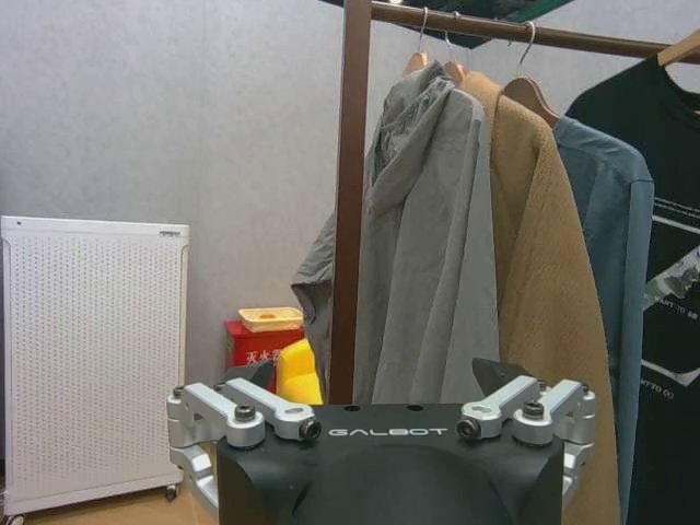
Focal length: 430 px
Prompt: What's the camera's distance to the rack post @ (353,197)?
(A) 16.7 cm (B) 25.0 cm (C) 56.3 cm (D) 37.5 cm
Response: C

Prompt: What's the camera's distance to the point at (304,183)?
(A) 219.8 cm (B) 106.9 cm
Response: A

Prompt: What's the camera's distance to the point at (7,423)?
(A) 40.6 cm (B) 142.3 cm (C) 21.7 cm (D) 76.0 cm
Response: B

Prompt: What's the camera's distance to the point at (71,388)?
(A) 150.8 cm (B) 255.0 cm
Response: A

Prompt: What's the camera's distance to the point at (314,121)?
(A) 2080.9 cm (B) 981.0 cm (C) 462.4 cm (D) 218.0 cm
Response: D

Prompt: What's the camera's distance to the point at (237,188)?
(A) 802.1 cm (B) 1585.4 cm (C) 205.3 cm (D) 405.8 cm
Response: C

